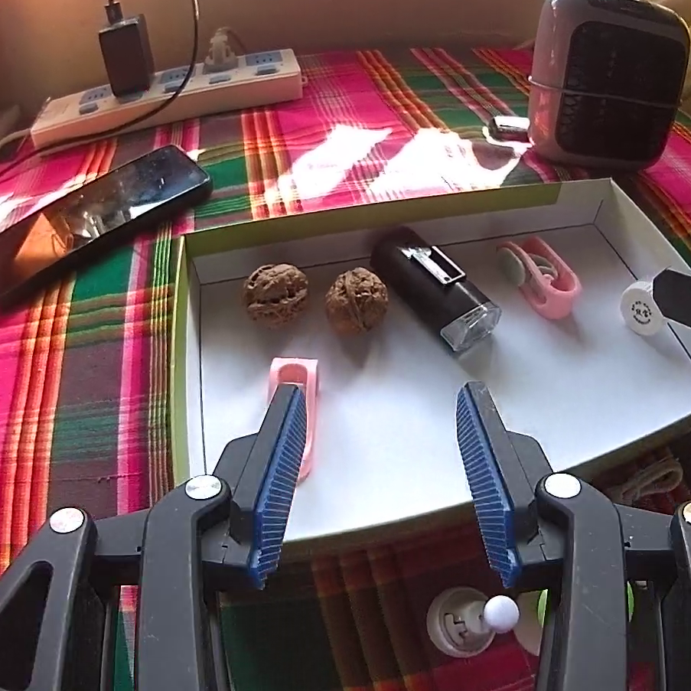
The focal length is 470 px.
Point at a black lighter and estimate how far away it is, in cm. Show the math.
Location: (433, 295)
Edge pixels: (382, 233), (482, 339)
Span in the image = sqrt((482 - 382)**2 + (339 - 233)**2) = 146 px
Real span ~ 7.0 cm
Depth = focal length * real span / span in the image = 470 * 7.0 / 146 = 22.5 cm
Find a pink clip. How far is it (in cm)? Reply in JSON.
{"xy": [541, 277], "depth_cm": 21.8}
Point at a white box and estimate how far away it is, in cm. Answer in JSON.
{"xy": [226, 368], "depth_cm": 19.7}
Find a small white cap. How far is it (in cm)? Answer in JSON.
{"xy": [642, 308], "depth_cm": 20.6}
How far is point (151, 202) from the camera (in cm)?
26.5
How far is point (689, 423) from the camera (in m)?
0.154
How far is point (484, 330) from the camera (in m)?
0.210
